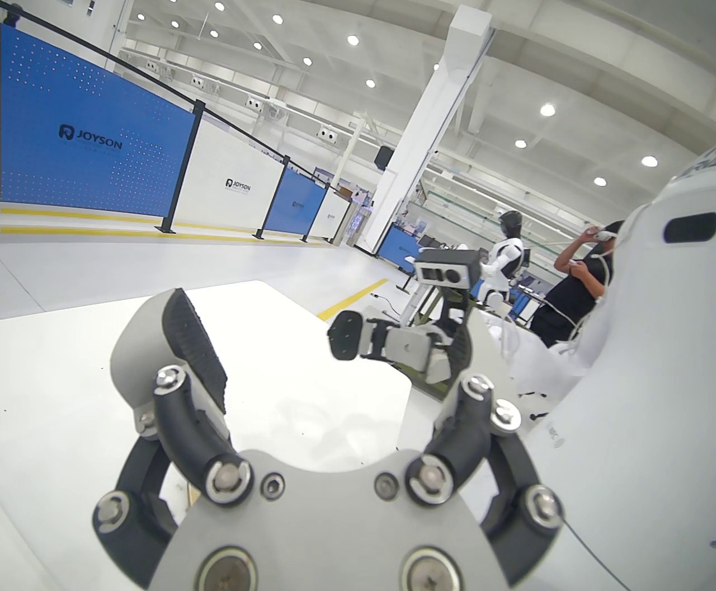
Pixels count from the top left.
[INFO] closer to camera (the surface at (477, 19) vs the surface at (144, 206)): The surface at (144, 206).
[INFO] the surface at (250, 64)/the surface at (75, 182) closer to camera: The surface at (75, 182).
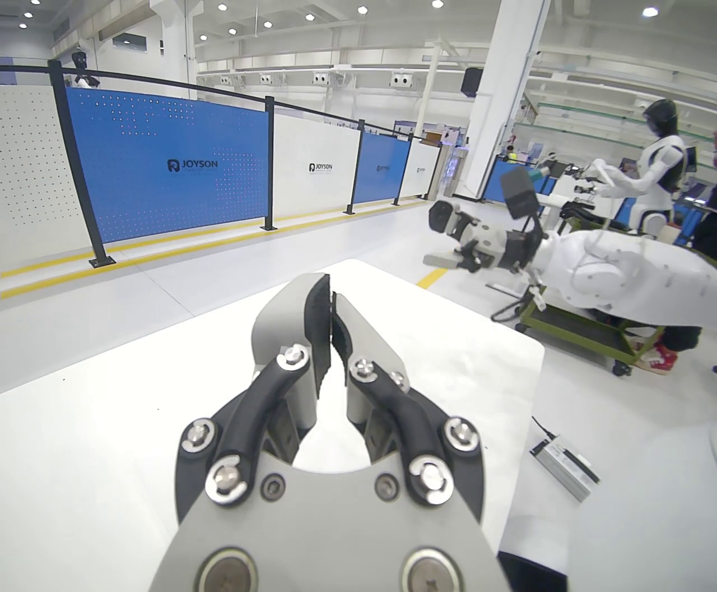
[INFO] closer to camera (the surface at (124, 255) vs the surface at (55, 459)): The surface at (55, 459).
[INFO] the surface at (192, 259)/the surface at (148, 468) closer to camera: The surface at (148, 468).
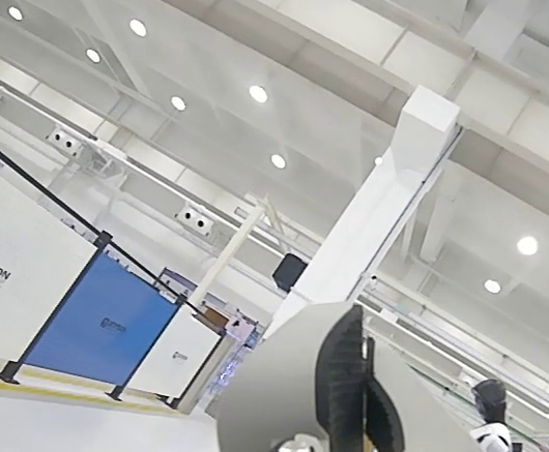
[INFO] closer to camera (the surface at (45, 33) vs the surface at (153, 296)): The surface at (153, 296).
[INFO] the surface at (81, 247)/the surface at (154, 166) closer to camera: The surface at (81, 247).
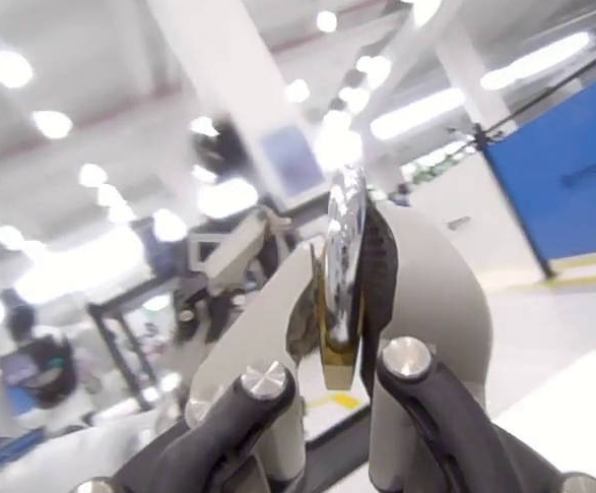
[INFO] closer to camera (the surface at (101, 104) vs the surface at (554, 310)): The surface at (554, 310).
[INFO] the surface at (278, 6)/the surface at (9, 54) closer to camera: The surface at (9, 54).
